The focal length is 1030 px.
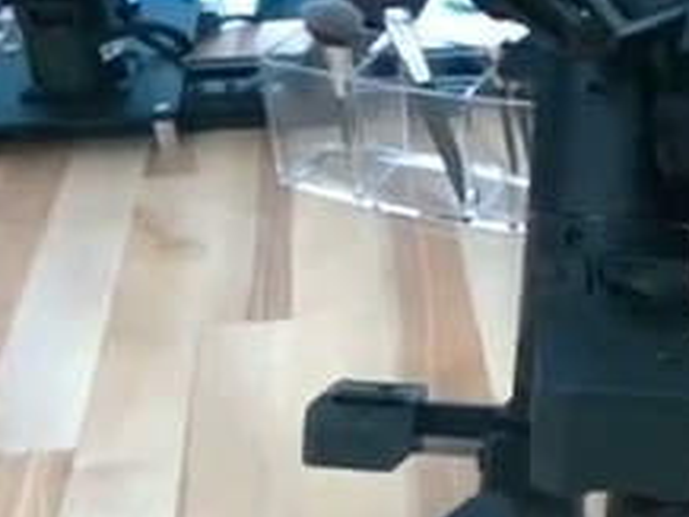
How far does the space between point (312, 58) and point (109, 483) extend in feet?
0.875

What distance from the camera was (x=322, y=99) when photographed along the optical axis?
610 millimetres

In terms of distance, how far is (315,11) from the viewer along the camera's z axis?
546 millimetres

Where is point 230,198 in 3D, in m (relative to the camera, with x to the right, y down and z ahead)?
(-0.062, -0.034, 0.646)

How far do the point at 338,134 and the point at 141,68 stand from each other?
0.620 feet

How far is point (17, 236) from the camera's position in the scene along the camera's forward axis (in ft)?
2.065

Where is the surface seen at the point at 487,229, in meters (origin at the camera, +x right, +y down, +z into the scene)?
(0.082, -0.017, 0.591)

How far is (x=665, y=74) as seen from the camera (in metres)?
0.264

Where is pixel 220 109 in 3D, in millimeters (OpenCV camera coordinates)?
(-74, -95, 723)

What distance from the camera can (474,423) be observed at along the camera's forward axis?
0.322 metres

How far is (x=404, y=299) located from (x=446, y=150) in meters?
0.100

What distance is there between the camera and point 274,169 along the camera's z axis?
675 mm

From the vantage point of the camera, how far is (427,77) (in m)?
0.588

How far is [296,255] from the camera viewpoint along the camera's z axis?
0.585 metres

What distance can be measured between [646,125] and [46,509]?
0.963 feet

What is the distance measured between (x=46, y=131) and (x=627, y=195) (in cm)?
50.8

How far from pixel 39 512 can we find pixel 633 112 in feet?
0.962

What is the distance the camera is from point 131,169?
68.7cm
